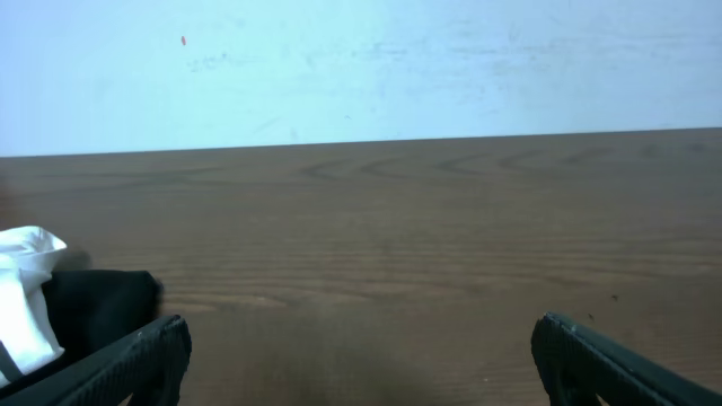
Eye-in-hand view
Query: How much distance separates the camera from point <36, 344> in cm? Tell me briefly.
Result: Depth: 20.1 centimetres.
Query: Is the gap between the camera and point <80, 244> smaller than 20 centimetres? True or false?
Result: False
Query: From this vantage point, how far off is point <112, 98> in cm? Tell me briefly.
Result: Depth: 56.1 centimetres.
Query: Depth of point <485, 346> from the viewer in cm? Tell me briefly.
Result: Somewhere near 28.1 centimetres.
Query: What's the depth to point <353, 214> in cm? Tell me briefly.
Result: Roughly 43.6 centimetres from the viewpoint.
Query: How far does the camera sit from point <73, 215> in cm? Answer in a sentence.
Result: The camera is 44.3 centimetres from point <73, 215>.
